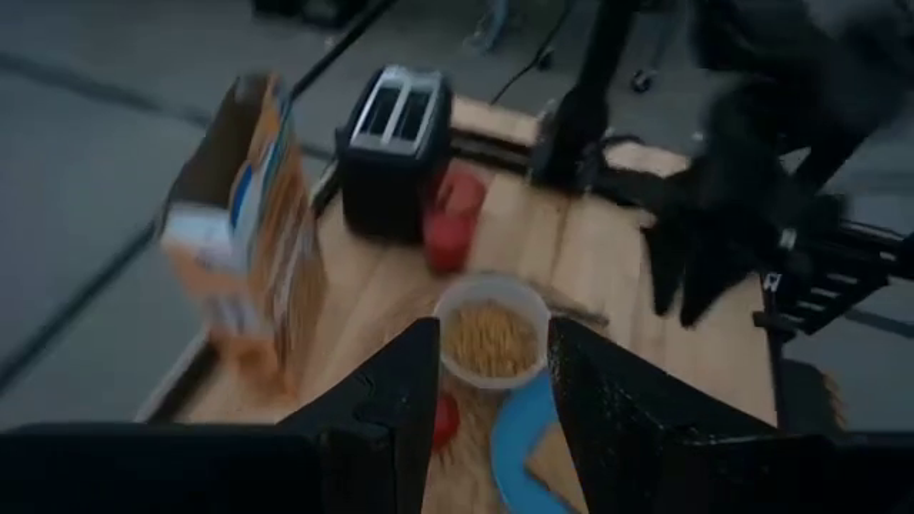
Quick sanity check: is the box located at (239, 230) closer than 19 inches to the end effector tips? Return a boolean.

true

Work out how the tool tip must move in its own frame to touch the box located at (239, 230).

6.8 inches to the left; 1.5 inches down; 8.9 inches forward

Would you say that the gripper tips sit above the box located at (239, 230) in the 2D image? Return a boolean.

false

